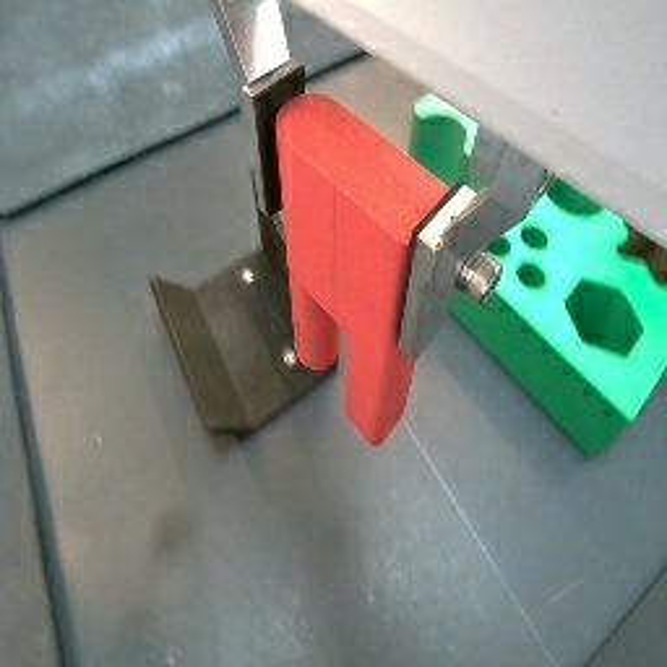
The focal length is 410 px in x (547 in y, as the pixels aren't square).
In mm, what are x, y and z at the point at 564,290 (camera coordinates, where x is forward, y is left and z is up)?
(298, -176, 24)

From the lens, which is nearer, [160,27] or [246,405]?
[246,405]

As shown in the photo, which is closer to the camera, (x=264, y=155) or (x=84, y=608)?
(x=264, y=155)

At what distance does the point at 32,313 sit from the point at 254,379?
0.213 metres

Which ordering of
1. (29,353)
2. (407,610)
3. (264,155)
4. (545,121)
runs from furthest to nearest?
(29,353)
(407,610)
(264,155)
(545,121)

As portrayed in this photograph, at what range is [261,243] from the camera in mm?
377

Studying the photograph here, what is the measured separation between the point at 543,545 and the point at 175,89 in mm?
480

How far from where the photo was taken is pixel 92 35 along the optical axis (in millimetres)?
425

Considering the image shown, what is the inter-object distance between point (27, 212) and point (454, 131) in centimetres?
42.2

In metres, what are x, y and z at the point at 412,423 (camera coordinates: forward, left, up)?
(0.309, -0.066, -0.051)

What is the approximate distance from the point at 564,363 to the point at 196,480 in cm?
26.6

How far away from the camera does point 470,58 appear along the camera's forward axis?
70 mm

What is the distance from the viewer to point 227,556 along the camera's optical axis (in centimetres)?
27.1

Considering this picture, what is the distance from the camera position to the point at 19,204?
411 millimetres

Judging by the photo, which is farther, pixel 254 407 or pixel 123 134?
pixel 123 134

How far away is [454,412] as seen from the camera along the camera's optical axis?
1.025 feet

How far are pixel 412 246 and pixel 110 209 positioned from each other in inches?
15.77

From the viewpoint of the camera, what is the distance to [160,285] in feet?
1.074

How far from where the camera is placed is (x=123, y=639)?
251 millimetres

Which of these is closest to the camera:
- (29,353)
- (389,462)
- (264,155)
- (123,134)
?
(264,155)

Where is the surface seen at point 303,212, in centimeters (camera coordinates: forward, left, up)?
(13.7, 0.8, 3.1)

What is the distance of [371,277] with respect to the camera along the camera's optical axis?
0.125 meters

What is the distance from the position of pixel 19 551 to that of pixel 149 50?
1.266 ft
